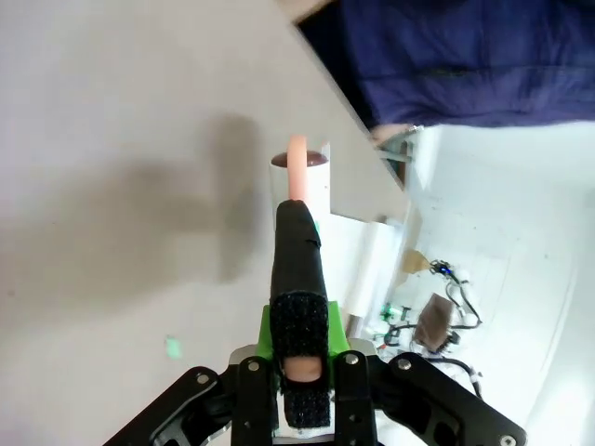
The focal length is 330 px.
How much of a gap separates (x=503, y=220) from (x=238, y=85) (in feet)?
12.666

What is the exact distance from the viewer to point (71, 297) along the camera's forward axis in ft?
0.484

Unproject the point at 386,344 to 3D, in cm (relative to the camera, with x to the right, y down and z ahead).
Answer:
(58.3, 73.7, 225.2)

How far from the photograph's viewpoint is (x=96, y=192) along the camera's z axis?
14.9 cm

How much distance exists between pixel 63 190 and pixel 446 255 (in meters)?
3.892

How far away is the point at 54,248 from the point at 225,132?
14.1 centimetres

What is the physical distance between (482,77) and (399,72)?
139 mm

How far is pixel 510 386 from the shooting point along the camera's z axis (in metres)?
3.211

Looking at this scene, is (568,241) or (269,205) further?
(568,241)

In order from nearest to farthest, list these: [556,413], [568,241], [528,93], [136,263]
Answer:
[136,263] → [528,93] → [556,413] → [568,241]

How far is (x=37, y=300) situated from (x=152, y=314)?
87mm

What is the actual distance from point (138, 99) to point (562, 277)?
13.739 feet

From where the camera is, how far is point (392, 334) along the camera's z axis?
2289 mm

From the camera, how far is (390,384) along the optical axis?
0.102 metres

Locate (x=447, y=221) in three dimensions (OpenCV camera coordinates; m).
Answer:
(1.645, -0.213, 3.603)

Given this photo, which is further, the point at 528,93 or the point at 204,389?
the point at 528,93

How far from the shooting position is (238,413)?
0.281ft

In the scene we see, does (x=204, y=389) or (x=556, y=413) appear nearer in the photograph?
(x=204, y=389)

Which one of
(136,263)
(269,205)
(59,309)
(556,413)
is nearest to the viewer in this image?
(59,309)

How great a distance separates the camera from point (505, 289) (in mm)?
3314

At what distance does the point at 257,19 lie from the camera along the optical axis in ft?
0.702

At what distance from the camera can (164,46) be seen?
0.155 metres

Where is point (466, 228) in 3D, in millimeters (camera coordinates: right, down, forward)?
(1843, -138, 3512)
